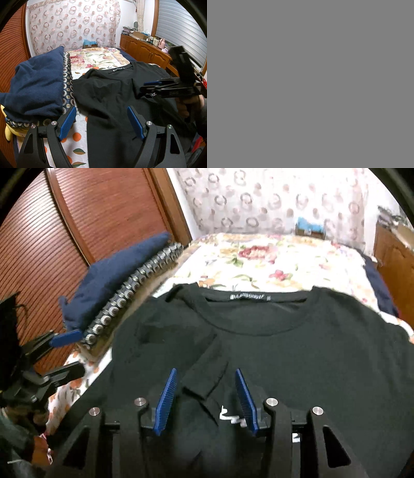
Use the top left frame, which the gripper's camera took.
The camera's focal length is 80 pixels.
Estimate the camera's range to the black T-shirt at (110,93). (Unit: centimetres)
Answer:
20.0 cm, roughly.
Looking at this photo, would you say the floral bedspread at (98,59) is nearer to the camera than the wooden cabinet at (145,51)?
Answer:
yes
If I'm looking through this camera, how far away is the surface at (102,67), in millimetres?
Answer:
Around 774 mm.
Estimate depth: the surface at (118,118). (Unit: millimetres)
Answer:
Close to 156 mm.
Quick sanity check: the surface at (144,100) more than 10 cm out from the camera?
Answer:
yes
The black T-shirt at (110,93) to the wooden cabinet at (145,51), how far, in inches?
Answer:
They're about 57.8 in apart.
